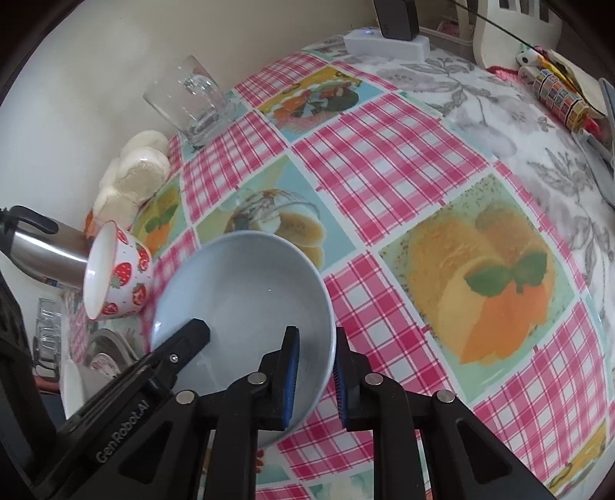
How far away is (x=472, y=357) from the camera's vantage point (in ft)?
0.359

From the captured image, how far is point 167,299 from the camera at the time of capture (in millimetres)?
138

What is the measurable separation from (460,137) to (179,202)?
29.5cm

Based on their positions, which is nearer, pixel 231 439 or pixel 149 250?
pixel 231 439

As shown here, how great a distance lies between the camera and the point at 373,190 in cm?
15.9

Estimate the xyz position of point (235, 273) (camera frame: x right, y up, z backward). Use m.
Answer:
(-0.047, -0.001, -0.142)

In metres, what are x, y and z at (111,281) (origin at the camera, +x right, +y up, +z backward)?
(-0.184, -0.010, -0.160)

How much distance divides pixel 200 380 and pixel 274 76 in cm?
38.0

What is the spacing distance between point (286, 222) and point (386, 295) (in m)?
0.091

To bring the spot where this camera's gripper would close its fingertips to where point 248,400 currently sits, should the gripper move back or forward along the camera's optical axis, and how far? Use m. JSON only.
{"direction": "back", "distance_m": 0.064}

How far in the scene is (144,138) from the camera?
0.774 feet

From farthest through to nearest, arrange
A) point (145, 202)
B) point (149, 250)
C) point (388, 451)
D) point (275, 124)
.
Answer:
point (145, 202) > point (149, 250) > point (275, 124) > point (388, 451)

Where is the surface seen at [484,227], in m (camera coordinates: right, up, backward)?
(0.115, 0.029, -0.125)

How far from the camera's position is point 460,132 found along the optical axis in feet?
0.479

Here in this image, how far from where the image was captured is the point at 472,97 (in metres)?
0.150

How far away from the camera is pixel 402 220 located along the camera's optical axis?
146mm

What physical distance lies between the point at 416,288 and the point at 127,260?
249 mm

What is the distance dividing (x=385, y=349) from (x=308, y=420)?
6.9cm

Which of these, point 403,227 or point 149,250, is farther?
point 149,250

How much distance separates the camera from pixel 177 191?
247mm

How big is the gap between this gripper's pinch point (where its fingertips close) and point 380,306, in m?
0.044

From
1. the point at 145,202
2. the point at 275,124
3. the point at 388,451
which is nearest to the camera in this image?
the point at 388,451

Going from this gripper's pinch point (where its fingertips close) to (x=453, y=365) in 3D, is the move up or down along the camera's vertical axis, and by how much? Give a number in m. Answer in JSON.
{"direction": "down", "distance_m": 0.019}

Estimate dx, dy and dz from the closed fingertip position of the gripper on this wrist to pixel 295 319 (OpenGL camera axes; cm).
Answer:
(-1.0, 0.8, -0.5)

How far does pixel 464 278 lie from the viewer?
0.123m

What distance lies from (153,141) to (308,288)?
0.320 m

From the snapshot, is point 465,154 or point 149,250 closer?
point 465,154
